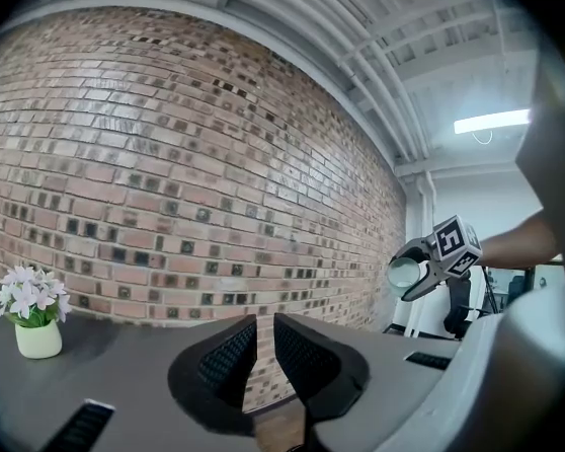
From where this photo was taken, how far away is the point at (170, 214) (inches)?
About 16.4 inches from the camera.
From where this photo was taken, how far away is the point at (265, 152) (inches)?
About 25.3 inches from the camera.
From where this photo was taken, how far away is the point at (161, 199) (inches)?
About 15.7 inches from the camera.
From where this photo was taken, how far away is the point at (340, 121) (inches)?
About 42.2 inches from the camera.
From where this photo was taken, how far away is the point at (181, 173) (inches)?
About 17.2 inches from the camera.
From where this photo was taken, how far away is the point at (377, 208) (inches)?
About 55.2 inches from the camera.
